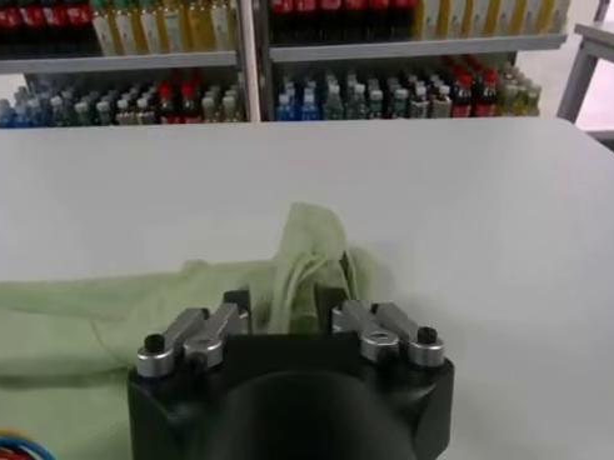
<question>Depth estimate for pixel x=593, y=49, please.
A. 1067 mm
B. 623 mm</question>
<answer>A</answer>
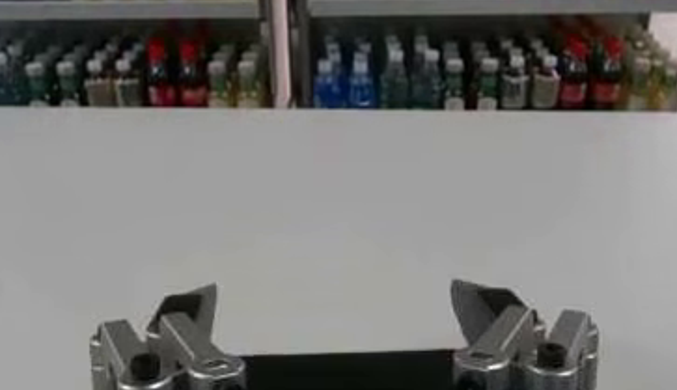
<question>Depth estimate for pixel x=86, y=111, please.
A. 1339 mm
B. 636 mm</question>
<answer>B</answer>
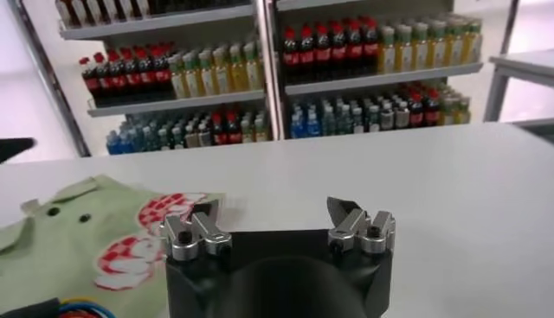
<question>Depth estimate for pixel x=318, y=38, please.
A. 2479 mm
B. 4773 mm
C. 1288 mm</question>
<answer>C</answer>
